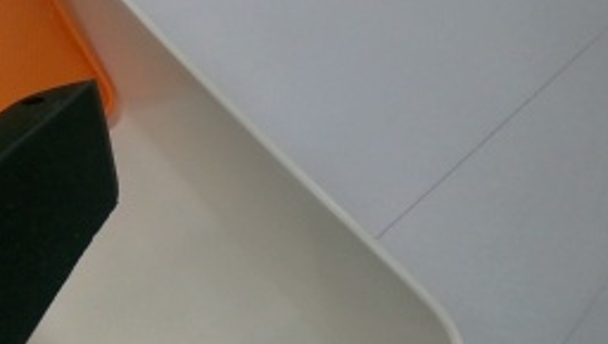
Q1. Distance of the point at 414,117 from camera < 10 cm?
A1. No.

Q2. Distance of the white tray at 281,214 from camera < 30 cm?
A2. Yes.

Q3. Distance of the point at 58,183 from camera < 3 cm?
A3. No.

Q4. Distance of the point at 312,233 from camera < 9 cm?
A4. No.

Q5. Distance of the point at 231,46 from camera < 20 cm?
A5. No.

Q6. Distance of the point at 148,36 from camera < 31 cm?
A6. Yes.

